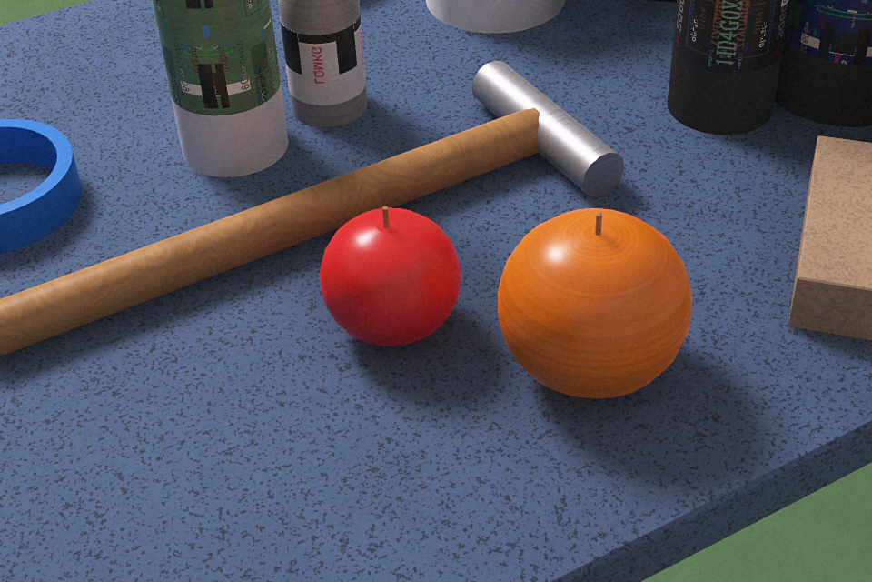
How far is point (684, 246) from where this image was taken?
0.65 meters

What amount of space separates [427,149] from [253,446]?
20.0 centimetres

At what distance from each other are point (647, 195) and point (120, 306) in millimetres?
277

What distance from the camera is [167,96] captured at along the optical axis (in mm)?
775

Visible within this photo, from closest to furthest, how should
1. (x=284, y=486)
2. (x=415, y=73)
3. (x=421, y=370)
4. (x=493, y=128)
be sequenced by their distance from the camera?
(x=284, y=486), (x=421, y=370), (x=493, y=128), (x=415, y=73)

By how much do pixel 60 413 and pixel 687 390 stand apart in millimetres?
280

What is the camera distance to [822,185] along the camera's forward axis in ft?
2.08

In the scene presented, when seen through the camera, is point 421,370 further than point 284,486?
Yes

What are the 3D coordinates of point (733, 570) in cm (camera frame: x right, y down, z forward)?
(36.0, 33.8, 156.2)

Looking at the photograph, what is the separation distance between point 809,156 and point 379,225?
0.27m

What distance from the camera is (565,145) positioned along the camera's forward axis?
2.238 feet

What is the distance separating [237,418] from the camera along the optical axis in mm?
572

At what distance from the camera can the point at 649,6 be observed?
2.747 feet

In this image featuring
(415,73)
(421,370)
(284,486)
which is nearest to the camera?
(284,486)

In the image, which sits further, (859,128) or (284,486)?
(859,128)

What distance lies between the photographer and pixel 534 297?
53.3 cm

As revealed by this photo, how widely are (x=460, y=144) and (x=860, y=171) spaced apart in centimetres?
20.3

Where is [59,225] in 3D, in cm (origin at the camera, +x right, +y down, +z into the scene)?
(-19.8, -3.5, 68.1)

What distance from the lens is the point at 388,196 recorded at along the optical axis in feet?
2.19

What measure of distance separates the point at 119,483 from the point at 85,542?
0.105 feet

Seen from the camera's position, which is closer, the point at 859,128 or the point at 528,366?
the point at 528,366

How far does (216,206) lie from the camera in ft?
2.27

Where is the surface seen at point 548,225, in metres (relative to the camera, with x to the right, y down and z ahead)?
(0.048, -0.028, 0.553)
